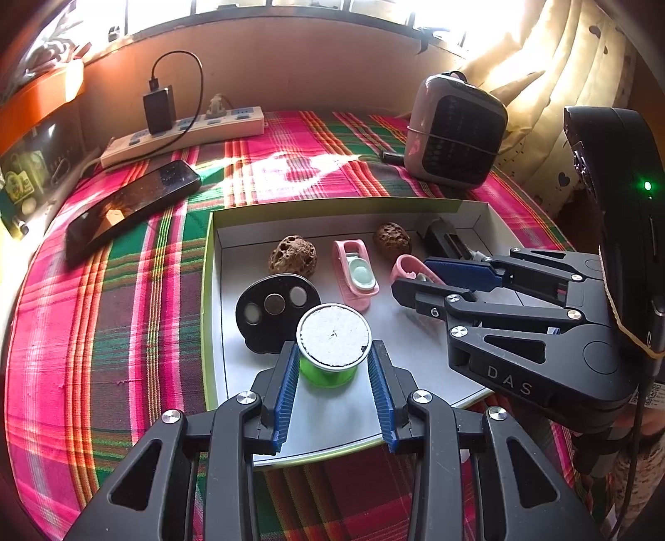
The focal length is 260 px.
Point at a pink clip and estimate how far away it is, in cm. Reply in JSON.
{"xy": [349, 254], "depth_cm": 16.2}
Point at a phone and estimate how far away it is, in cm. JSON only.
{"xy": [167, 184], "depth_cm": 19.8}
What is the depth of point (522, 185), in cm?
54.3
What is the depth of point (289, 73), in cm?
34.8
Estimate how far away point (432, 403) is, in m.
0.073
